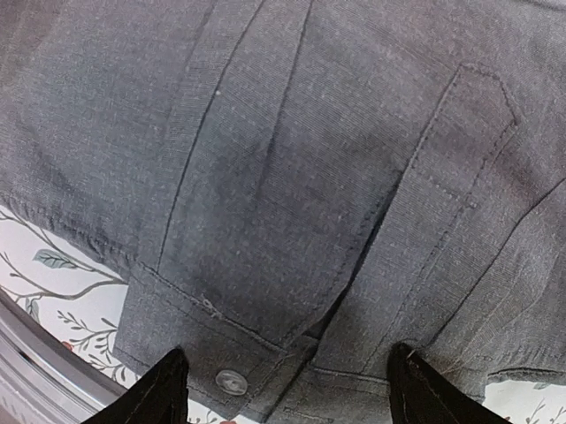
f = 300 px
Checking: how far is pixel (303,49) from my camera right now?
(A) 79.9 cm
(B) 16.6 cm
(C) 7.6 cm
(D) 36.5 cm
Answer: C
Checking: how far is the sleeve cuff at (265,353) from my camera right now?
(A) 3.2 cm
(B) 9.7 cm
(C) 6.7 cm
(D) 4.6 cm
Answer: B
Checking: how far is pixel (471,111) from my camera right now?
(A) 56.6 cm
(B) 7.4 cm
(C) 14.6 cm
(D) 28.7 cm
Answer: B
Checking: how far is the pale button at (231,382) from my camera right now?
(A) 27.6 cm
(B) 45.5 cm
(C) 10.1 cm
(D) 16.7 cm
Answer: C
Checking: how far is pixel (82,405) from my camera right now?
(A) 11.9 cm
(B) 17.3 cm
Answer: A
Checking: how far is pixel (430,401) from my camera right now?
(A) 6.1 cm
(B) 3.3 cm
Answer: A
